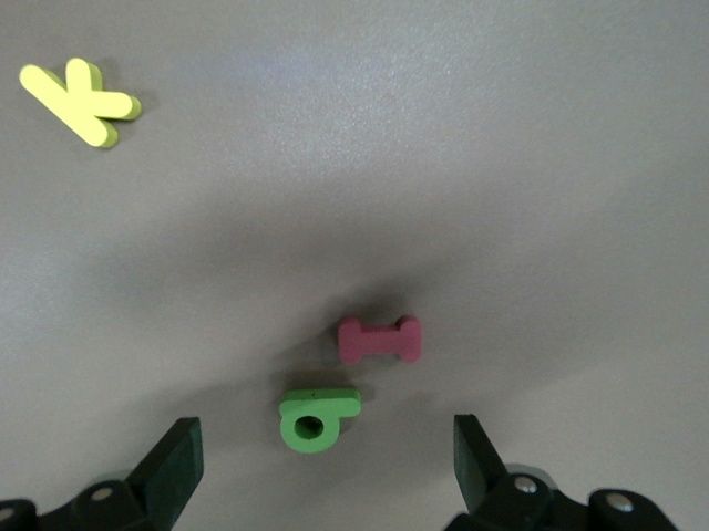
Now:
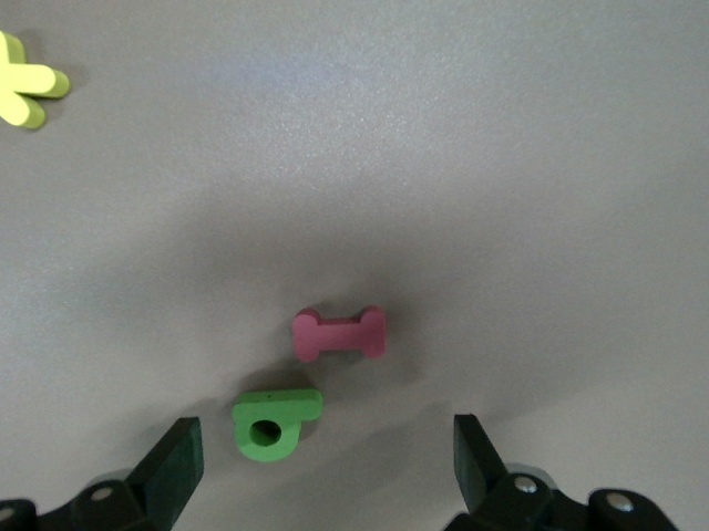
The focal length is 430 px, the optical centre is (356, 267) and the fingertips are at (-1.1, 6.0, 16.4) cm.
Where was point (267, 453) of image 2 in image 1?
[310, 445]
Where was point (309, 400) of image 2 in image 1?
[350, 399]
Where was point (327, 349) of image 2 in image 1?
[369, 353]
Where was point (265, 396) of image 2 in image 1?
[309, 394]
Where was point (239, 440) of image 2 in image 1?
[285, 433]
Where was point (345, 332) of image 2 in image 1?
[385, 338]
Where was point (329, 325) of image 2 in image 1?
[371, 332]
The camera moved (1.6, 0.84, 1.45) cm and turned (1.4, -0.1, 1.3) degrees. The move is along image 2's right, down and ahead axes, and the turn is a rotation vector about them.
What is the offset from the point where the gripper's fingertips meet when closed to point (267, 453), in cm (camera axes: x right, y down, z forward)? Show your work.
Match in image 1: (310, 445)
Lens distortion: small
With the camera's turn undone = (310, 445) rotated by (-1.4, 0.1, -1.3) degrees = (314, 458)
Parallax in x = 314 - 267 = 47 px
Pixels from centre = 314 - 356 = -42 px
Depth = (focal length · move right - pixels from centre · move ahead) / parallax = (430 · 1.6 - (-42) · 1.45) / 47 = (688 - (-60.9)) / 47 = 748.9 / 47 = 15.9 cm
Right of the camera = (x - centre x) · depth / focal length = (267 - 356) · 15.9 / 430 = -3.3 cm
Down from the camera = (y - centre y) · depth / focal length = (453 - 267) · 15.9 / 430 = 6.9 cm
Offset = (right, down, depth) - fingertips = (-3.3, 6.9, 15.9) - (-1.1, 6.0, 16.4) = (-2.2, 0.9, -0.5) cm
Would the fingertips close on that exact spot? maybe
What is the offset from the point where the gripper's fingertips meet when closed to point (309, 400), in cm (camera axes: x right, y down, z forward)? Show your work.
Match in image 1: (350, 399)
Lens distortion: small
With the camera's turn undone = (350, 399) rotated by (-1.4, 0.1, -1.3) degrees = (354, 411)
Parallax in x = 354 - 309 = 45 px
Pixels from centre = 354 - 356 = -2 px
Depth = (focal length · move right - pixels from centre · move ahead) / parallax = (430 · 1.6 - (-2) · 1.45) / 45 = (688 - (-2.9)) / 45 = 690.9 / 45 = 15.4 cm
Right of the camera = (x - centre x) · depth / focal length = (309 - 356) · 15.4 / 430 = -1.7 cm
Down from the camera = (y - centre y) · depth / focal length = (400 - 267) · 15.4 / 430 = 4.8 cm
Offset = (right, down, depth) - fingertips = (-1.7, 4.8, 15.4) - (-1.1, 6.0, 16.4) = (-0.6, -1.2, -1.0) cm
Would the fingertips close on that exact spot? maybe
